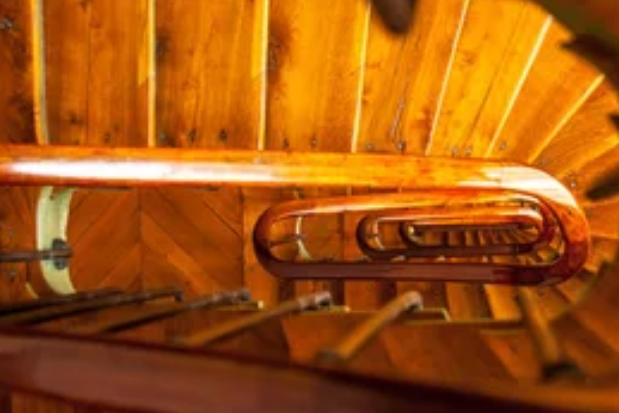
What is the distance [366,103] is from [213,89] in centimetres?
61

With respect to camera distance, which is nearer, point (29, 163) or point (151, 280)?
point (29, 163)

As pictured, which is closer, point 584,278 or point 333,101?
point 333,101

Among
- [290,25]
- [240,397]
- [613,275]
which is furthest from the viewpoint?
[290,25]

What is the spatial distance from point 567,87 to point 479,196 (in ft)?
4.00

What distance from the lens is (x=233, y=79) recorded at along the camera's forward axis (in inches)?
100

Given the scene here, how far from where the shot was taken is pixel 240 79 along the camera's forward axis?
256 cm

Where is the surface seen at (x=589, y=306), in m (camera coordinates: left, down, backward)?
(-0.50, 0.18, -1.45)

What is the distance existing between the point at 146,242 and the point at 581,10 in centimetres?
198

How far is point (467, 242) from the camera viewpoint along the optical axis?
14.4ft

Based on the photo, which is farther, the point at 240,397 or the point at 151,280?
the point at 151,280

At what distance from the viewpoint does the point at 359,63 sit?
8.92 ft

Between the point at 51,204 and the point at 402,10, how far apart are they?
1367 millimetres

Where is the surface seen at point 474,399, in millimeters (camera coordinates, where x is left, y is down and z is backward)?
(-140, 165, -682)

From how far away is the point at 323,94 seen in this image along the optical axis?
274 centimetres

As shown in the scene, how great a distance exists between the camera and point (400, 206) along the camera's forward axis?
8.63ft

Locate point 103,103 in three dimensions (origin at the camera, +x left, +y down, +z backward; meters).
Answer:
(0.64, -0.32, -2.39)

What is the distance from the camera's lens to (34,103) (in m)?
2.27

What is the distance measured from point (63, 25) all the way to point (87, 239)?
770 mm

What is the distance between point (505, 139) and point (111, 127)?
172 centimetres

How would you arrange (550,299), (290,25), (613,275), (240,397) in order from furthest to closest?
(550,299), (290,25), (613,275), (240,397)

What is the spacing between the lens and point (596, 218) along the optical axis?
4.19 metres

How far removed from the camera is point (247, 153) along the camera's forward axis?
6.53 feet
